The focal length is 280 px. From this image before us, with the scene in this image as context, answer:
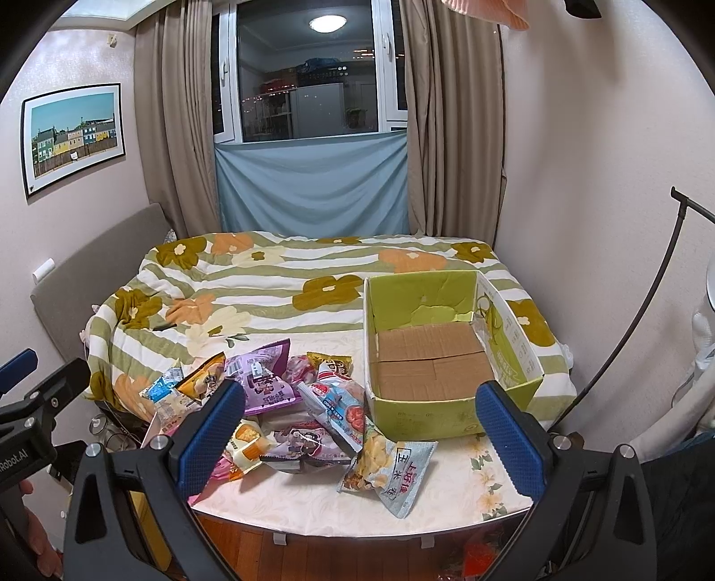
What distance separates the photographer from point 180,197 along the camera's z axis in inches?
52.21

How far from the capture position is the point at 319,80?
1255 millimetres

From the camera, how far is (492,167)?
1.284m

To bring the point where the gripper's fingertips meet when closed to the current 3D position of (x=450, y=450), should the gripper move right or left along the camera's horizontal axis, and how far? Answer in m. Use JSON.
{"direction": "right", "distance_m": 0.135}

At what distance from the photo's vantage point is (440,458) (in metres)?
0.336

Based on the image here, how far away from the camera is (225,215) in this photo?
1.598 meters

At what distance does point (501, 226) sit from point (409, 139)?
2.398ft

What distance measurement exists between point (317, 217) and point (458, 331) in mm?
1313

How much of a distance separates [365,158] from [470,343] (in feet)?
4.296

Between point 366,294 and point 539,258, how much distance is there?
1.015 meters

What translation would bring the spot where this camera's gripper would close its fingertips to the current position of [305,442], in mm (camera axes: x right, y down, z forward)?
(-68, 141, 184)

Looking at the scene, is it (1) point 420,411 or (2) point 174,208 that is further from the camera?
(2) point 174,208

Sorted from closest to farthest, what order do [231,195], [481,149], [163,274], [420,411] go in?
1. [420,411]
2. [163,274]
3. [481,149]
4. [231,195]

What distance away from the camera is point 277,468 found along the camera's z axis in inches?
11.94

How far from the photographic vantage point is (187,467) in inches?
2.28

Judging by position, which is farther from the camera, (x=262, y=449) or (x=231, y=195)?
(x=231, y=195)

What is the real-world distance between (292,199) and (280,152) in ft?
0.999

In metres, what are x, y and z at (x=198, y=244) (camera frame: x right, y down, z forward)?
(-0.831, -0.308, 1.230)

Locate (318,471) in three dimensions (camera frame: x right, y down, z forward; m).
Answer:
(-0.058, 0.249, 0.347)

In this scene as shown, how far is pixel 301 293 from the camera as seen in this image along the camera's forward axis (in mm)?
1025

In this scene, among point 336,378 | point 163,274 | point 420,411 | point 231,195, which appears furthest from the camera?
point 231,195

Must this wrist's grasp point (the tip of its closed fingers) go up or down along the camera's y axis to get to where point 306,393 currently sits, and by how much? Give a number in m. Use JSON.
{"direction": "down", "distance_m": 0.076}

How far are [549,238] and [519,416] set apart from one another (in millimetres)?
1221

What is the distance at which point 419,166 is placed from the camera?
1.316 m

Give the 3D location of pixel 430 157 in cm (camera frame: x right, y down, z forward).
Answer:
(39.2, -78.7, 129.2)

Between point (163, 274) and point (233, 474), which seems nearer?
point (233, 474)

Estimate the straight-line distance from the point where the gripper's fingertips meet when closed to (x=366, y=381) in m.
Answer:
0.205
